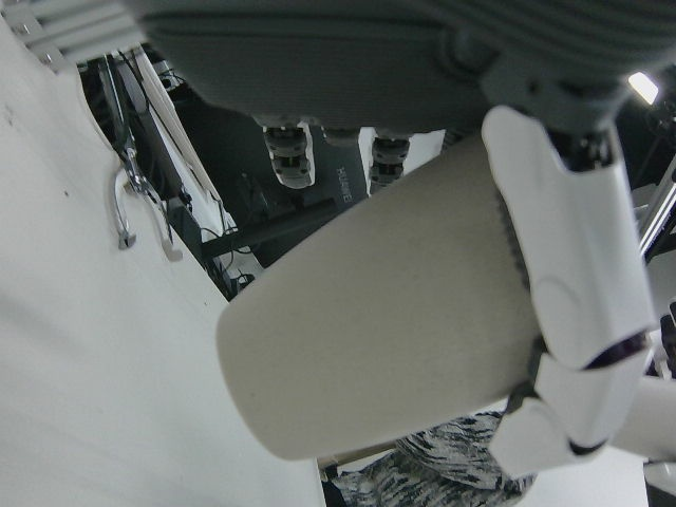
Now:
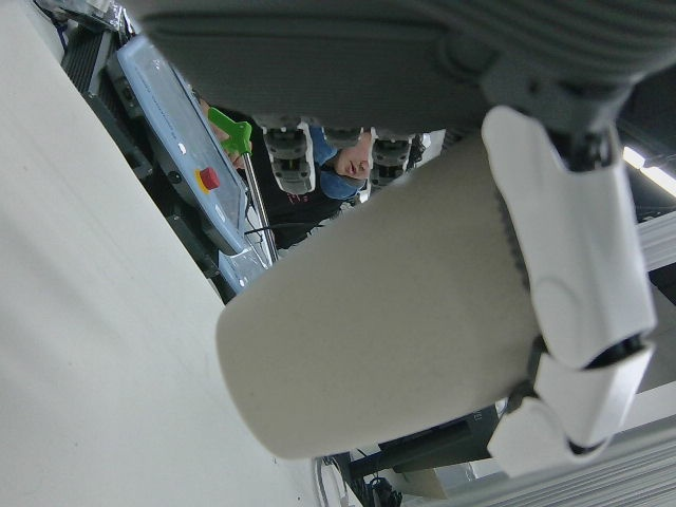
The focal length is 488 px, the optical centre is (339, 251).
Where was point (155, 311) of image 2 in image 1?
out of view
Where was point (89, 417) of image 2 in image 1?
out of view
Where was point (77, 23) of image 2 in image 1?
out of view
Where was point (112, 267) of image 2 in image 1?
out of view
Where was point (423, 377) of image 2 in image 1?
moved
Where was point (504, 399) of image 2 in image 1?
on the gripper
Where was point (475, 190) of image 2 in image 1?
moved
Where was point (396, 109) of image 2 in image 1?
on the gripper
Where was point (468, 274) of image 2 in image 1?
moved
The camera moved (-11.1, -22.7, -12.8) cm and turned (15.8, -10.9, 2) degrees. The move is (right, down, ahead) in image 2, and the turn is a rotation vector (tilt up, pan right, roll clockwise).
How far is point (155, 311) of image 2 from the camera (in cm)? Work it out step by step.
Same point in image 1: out of view, so can't triangulate
Depth by eye ≈ 43.8 cm
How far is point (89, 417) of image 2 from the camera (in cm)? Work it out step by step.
Same point in image 1: out of view, so can't triangulate
Depth by eye ≈ 30.8 cm
